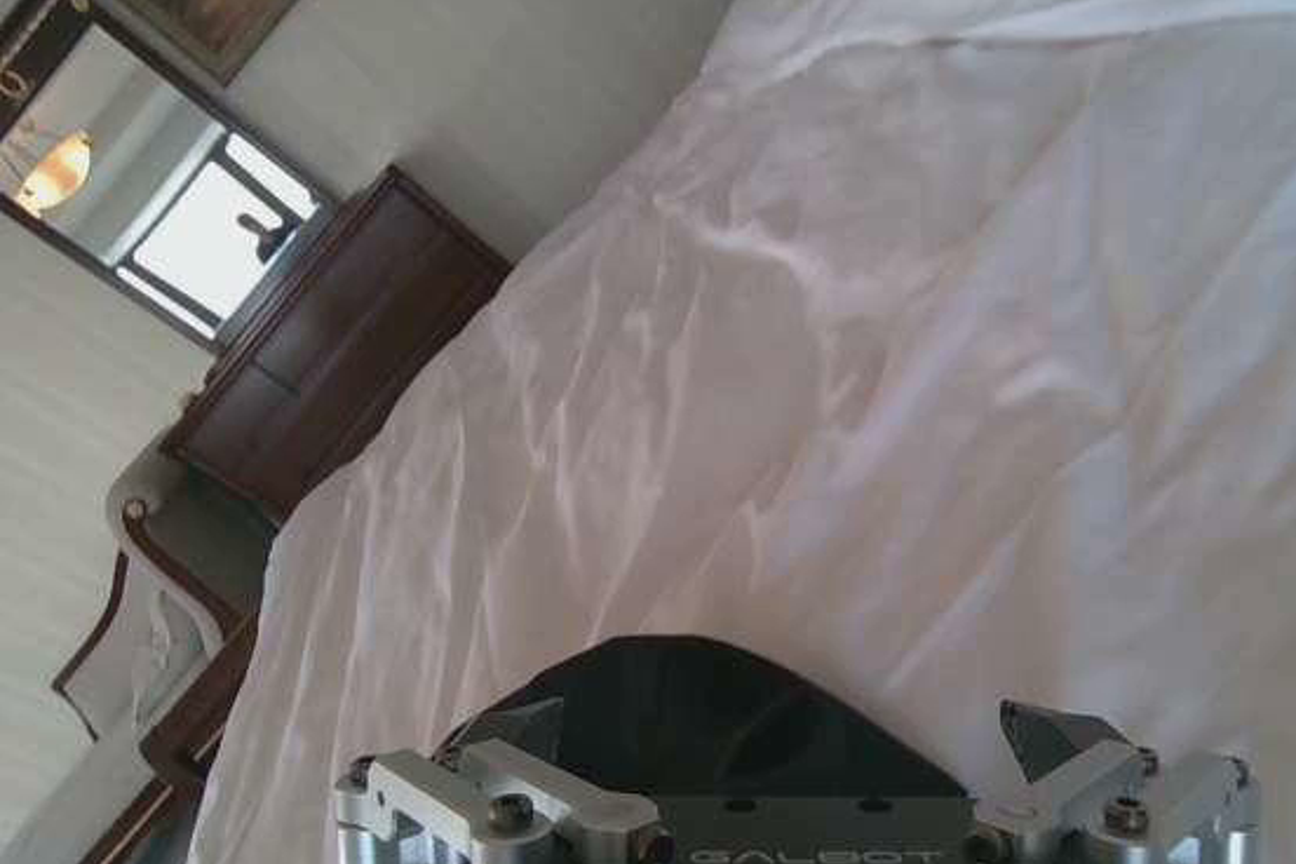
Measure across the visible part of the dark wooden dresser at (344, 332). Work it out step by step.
True size ≈ 111.0 cm
Edges: (221, 480), (446, 212)
Size in pixels = √((446 − 221)² + (480 − 212)²) = 350 px
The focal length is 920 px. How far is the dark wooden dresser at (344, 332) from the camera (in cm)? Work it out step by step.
Depth = focal length × true size / size in pixels = 920 × 111.0 / 350 = 291.8 cm
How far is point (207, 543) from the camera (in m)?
2.896
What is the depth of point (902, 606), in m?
0.413
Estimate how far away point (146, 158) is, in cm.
290.8
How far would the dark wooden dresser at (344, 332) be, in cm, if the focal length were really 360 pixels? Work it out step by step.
Depth = focal length × true size / size in pixels = 360 × 111.0 / 350 = 114.2 cm
